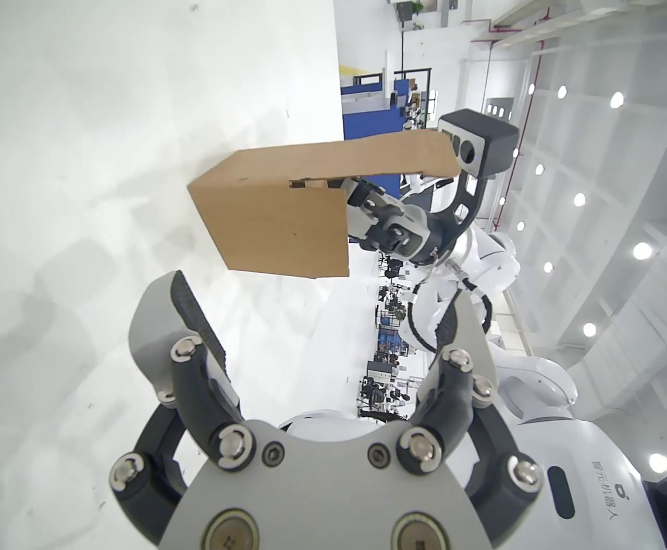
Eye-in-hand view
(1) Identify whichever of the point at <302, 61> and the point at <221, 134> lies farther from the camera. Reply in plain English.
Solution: The point at <302, 61> lies farther out.
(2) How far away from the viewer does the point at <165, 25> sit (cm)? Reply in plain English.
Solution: Approximately 14.5 cm.
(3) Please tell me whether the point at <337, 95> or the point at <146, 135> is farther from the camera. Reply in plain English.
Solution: The point at <337, 95>.
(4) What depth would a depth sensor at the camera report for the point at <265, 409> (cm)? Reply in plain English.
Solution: Around 32.6 cm.
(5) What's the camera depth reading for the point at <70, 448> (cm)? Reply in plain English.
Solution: About 11.5 cm from the camera.
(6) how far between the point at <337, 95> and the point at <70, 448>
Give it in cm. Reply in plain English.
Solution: It's about 62.6 cm.
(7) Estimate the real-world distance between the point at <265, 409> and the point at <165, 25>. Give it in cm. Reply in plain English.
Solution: The distance is about 38.1 cm.
